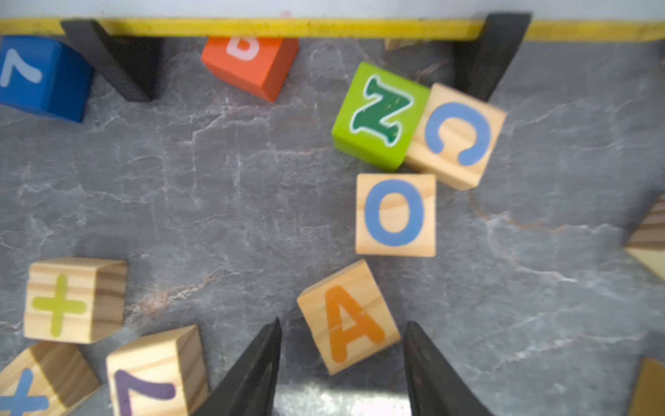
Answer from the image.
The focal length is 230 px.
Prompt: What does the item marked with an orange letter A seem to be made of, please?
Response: Light-coloured wood

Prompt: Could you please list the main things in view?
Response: Lettered blocks, gripper fingers, grey marbled surface, yellow-edged white object

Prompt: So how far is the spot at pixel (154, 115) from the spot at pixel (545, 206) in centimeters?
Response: 18.3

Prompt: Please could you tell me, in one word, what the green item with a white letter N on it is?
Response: Block

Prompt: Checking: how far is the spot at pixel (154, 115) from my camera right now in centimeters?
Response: 11.3

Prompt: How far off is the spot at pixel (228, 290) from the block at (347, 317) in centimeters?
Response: 5.6

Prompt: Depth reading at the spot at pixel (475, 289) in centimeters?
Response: 10.0

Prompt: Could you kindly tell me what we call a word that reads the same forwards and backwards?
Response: A palindrome

